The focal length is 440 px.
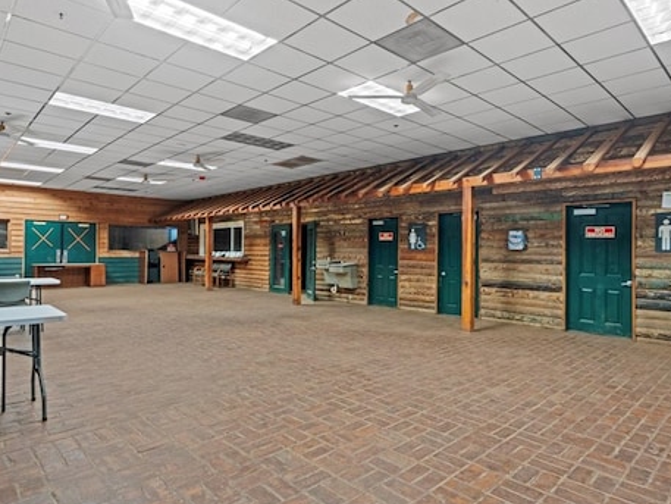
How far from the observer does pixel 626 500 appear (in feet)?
7.69

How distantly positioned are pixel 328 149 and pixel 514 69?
428cm

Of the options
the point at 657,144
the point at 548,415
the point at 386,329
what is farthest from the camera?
the point at 386,329

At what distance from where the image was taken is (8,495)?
255 centimetres

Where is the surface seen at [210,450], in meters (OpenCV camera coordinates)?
(-0.81, 1.30, 3.04)

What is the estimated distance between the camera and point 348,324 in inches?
310

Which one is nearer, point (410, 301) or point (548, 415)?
point (548, 415)

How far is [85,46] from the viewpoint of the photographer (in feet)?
14.0

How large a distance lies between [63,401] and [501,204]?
269 inches

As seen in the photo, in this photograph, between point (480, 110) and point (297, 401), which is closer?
point (297, 401)

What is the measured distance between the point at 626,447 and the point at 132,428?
350cm

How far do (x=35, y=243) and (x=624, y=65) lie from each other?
1591cm

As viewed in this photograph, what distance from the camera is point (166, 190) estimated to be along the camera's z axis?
577 inches

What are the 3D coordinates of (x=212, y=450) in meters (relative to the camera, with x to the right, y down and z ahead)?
(-0.80, 1.30, 3.03)

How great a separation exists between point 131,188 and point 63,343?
9011mm

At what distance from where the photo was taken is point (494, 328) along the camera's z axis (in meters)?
7.21

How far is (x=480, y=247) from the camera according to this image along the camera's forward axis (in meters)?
8.11

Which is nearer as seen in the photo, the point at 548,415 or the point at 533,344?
the point at 548,415

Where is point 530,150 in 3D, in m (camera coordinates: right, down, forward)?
(3.18, -1.64, 6.94)

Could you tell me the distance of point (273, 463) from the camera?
284cm

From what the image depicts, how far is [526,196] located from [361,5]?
517cm

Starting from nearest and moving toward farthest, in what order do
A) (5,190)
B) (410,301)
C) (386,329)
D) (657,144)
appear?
(657,144), (386,329), (410,301), (5,190)

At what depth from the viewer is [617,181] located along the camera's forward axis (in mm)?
6285
